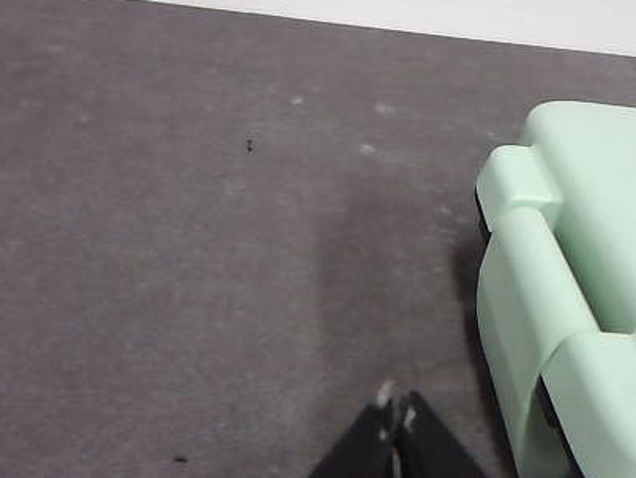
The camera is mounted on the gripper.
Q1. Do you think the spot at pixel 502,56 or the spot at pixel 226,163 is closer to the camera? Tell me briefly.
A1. The spot at pixel 226,163 is the nearer one.

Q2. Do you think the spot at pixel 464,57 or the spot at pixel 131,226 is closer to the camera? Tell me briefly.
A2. The spot at pixel 131,226 is the nearer one.

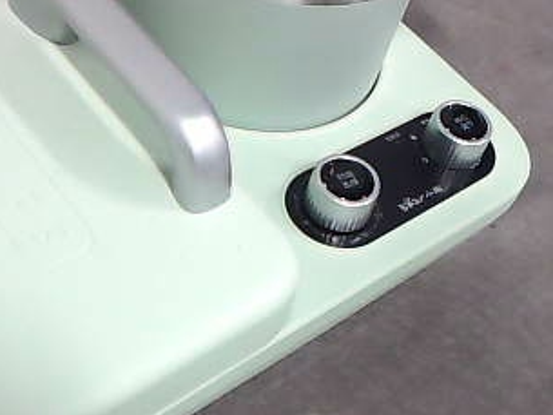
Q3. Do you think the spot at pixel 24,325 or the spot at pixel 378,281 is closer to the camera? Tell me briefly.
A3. The spot at pixel 24,325 is the nearer one.

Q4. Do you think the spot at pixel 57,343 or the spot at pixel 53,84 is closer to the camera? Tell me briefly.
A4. The spot at pixel 57,343 is the nearer one.

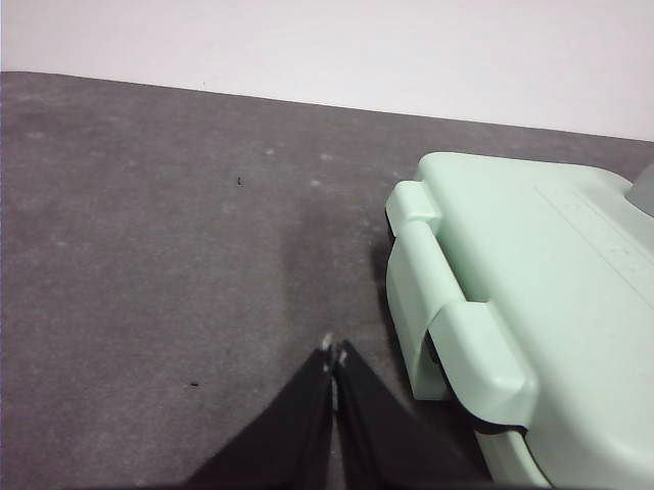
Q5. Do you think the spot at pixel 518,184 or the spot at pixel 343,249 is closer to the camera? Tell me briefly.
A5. The spot at pixel 518,184 is the nearer one.

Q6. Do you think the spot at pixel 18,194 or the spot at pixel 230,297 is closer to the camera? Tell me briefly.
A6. The spot at pixel 230,297 is the nearer one.

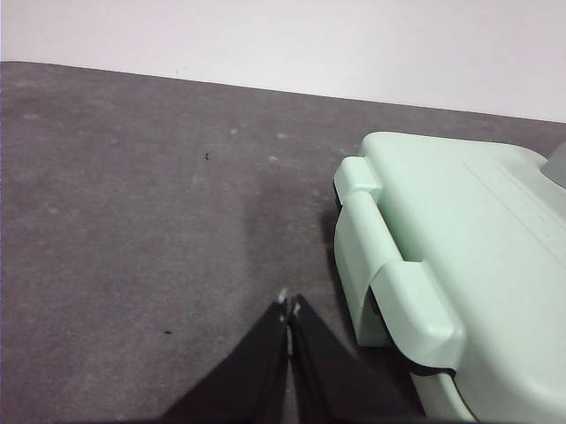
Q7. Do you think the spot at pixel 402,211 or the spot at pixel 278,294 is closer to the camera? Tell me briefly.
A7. The spot at pixel 402,211 is the nearer one.

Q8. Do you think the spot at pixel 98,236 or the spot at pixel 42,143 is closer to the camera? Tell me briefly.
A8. The spot at pixel 98,236 is the nearer one.

